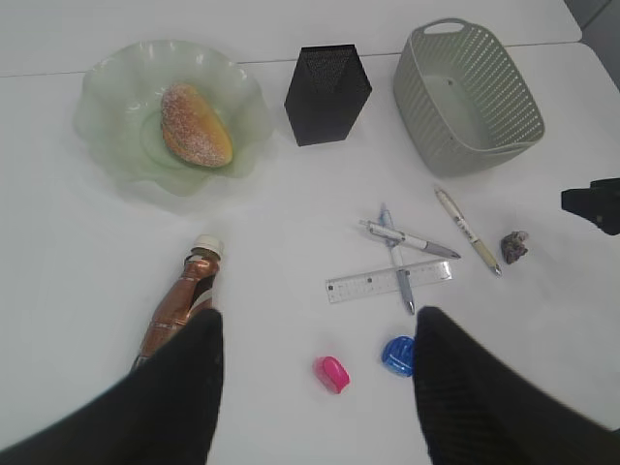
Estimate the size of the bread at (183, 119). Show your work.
Physical size ~ 10.6 cm
Opposite edges: (164, 93), (219, 166)
Size in pixels = sqrt((219 - 164)**2 + (166 - 93)**2) = 91 px
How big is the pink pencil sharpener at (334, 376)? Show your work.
Physical size ~ 3.8 cm
Opposite edges: (318, 358), (343, 387)
Size in pixels = sqrt((343 - 318)**2 + (387 - 358)**2) = 38 px
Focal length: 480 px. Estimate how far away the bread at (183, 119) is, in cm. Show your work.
Distance = focal length * physical size / size in pixels = 480 * 10.6 / 91 = 55.9 cm
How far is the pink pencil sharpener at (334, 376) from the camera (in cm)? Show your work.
Distance = focal length * physical size / size in pixels = 480 * 3.8 / 38 = 48.0 cm
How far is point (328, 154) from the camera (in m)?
0.65
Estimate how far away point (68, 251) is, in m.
0.52
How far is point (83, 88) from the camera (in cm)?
54.1
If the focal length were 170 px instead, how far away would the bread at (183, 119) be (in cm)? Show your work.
Distance = focal length * physical size / size in pixels = 170 * 10.6 / 91 = 19.8 cm
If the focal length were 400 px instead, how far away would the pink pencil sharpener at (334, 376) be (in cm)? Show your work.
Distance = focal length * physical size / size in pixels = 400 * 3.8 / 38 = 40.0 cm
